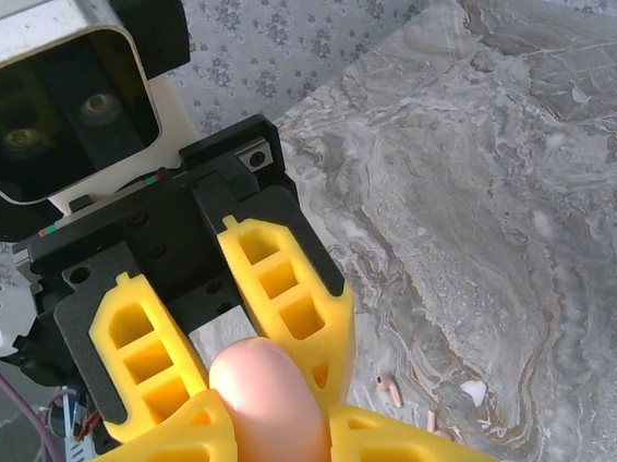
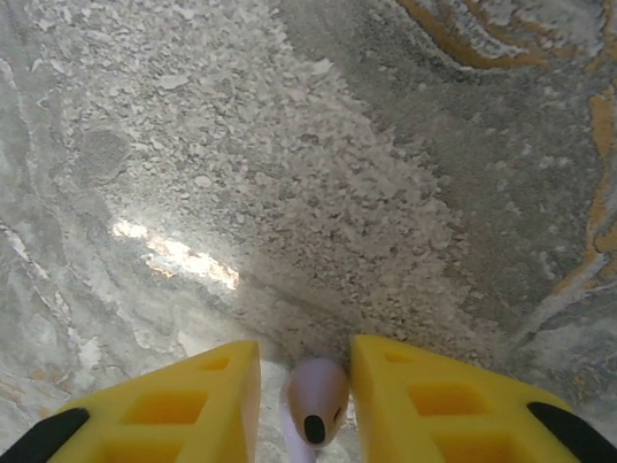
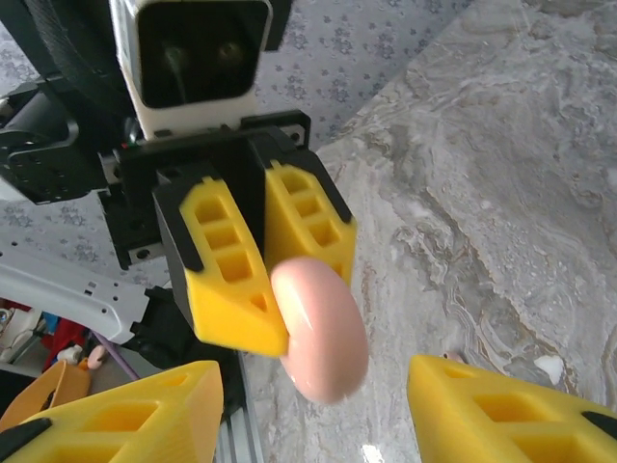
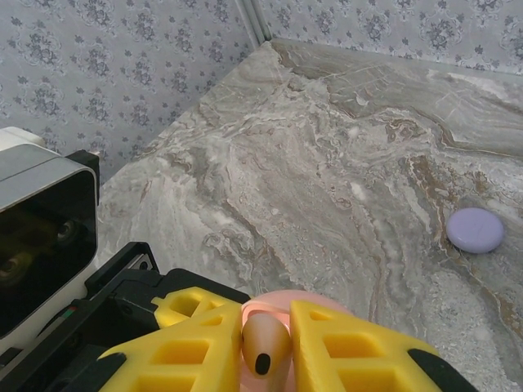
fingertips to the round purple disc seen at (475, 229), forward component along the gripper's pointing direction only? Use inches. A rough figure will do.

8

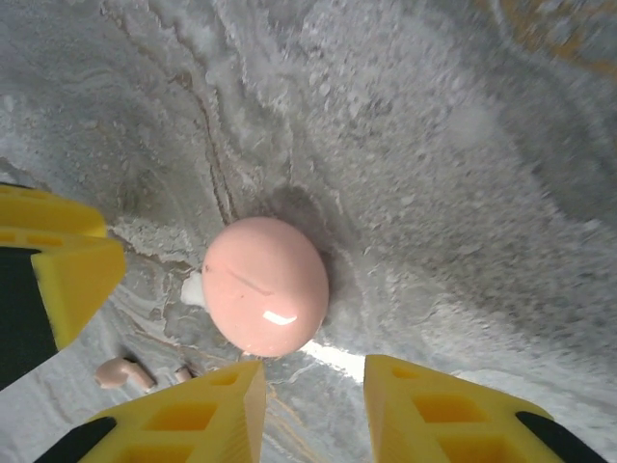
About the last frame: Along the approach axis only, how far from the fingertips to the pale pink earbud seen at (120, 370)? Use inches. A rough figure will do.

3

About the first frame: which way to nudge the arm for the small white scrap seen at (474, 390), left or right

right

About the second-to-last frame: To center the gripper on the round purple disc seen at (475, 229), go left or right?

right

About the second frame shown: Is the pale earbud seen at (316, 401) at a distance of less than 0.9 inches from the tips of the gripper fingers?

yes

